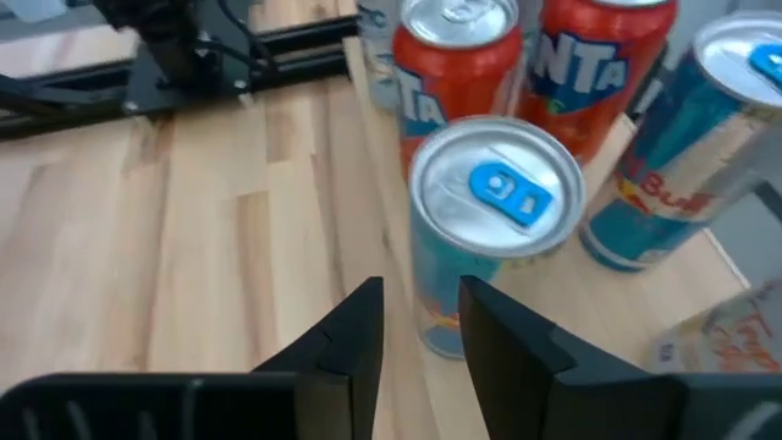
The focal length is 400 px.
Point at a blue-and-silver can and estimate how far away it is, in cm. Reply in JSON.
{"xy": [495, 172], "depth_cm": 12.1}
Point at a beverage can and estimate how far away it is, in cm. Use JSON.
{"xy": [601, 42], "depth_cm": 19.1}
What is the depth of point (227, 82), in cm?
39.3
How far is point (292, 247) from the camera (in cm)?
31.9
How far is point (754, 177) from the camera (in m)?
0.157
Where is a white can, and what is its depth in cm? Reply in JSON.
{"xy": [726, 341], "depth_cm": 15.5}
